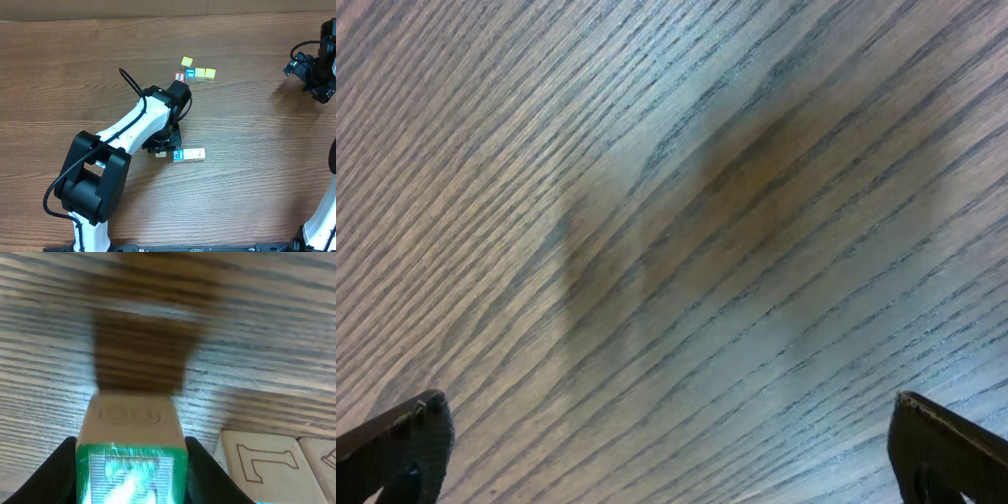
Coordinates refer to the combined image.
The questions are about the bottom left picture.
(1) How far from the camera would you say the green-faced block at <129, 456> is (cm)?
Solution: The green-faced block at <129, 456> has a depth from the camera of 7.7cm.
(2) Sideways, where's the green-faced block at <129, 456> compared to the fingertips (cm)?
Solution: The side-to-side move that centers the gripper on the green-faced block at <129, 456> is 0.2cm to the right.
